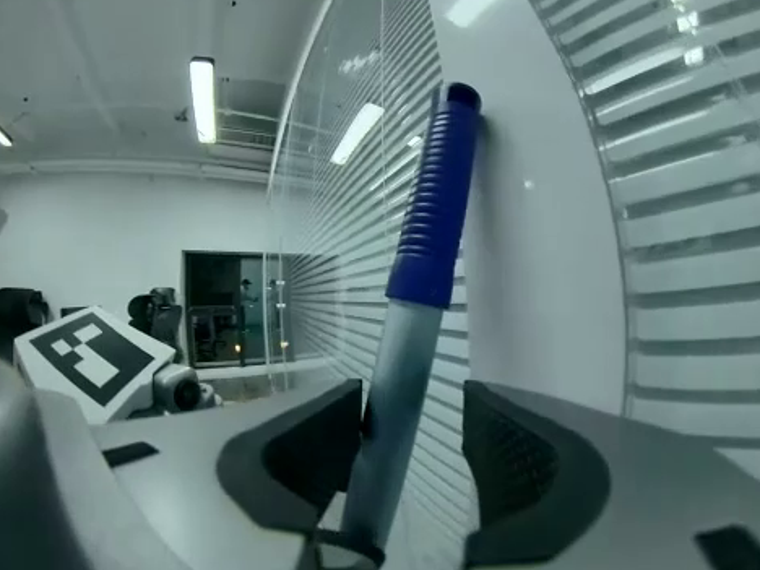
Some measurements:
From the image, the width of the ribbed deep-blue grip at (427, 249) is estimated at 1.0 in.
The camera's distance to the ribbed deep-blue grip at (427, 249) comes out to 4.0 in.
